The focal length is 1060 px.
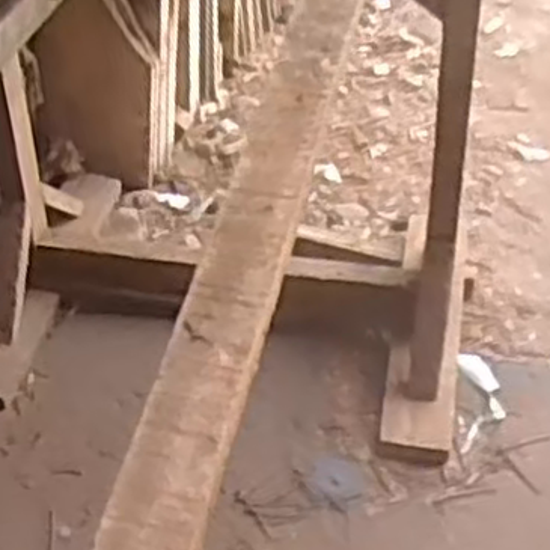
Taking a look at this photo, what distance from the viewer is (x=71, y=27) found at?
74.91 inches

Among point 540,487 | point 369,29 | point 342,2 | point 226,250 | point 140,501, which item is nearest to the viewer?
point 140,501

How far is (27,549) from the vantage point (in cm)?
147.7

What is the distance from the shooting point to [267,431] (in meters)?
1.580

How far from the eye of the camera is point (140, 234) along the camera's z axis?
1955mm

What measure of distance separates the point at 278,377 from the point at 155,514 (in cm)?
101.3

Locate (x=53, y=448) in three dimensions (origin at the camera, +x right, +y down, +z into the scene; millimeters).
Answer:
(-343, 268, 1611)

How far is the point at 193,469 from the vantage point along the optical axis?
25.78 inches

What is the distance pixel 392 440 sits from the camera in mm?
1599

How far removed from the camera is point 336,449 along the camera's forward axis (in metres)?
1.588

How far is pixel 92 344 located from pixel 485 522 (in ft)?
2.274

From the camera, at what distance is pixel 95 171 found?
201.5cm

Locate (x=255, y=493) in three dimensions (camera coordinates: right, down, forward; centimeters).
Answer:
(-2.8, 31.6, 151.9)

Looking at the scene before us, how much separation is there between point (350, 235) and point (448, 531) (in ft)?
2.031

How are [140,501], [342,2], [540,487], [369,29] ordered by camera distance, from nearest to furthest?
[140,501]
[342,2]
[540,487]
[369,29]

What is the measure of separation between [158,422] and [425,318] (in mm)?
1026

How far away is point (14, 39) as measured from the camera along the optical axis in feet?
3.217

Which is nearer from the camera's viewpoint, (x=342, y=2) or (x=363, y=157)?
(x=342, y=2)

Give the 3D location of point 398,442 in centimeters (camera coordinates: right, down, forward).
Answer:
(18.6, 25.3, 159.7)

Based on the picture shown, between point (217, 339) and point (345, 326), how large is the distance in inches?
39.44

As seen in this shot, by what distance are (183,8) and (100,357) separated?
658mm

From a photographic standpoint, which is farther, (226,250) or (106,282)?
(106,282)

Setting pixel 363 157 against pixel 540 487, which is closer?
pixel 540 487
